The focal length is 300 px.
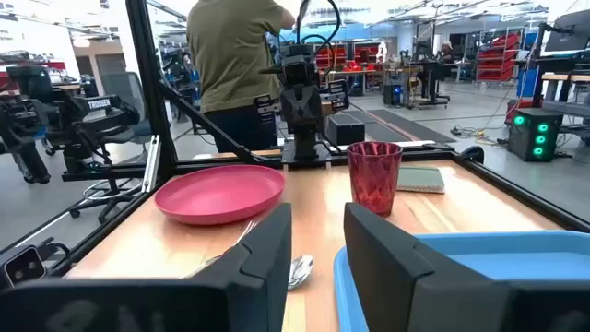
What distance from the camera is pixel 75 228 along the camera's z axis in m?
2.175

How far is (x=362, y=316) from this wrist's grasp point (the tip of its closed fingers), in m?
0.232

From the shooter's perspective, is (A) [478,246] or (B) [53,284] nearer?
(B) [53,284]

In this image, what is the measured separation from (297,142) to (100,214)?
2.246m

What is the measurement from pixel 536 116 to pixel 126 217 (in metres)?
3.894

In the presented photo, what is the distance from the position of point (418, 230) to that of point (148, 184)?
1.894 feet

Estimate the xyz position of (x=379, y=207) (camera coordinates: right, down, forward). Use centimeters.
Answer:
(14.2, 7.0, 49.4)

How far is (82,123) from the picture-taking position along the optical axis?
2.494 ft

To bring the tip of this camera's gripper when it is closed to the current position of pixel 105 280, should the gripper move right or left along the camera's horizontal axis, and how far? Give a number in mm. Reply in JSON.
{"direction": "left", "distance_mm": 33}

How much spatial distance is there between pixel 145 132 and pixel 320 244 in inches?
111.22

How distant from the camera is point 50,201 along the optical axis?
104.60 inches

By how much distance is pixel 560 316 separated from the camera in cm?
3.4

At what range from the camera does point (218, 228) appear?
49.3cm

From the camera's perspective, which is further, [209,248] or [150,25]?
[150,25]

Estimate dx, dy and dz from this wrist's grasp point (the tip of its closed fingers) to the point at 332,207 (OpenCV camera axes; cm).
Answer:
(5.9, 5.7, 43.0)

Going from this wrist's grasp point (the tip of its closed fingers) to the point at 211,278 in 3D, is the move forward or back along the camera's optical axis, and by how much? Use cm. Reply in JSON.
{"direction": "back", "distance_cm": 5.3}

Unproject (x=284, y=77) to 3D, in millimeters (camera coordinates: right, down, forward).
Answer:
(-19, -179, 606)

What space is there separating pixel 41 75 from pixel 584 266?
103.4 centimetres

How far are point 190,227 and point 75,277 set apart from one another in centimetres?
16.7

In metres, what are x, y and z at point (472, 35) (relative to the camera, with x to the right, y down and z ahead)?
(3.210, -2.327, 5.299)

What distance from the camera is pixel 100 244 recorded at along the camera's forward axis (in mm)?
462

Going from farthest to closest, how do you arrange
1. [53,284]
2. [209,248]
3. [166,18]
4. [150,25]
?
1. [166,18]
2. [150,25]
3. [209,248]
4. [53,284]

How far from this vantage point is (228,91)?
119.7 centimetres

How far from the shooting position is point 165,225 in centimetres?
51.2

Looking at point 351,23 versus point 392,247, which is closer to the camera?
point 392,247

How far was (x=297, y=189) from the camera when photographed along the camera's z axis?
2.045ft

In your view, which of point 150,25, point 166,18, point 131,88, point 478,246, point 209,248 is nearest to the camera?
point 478,246
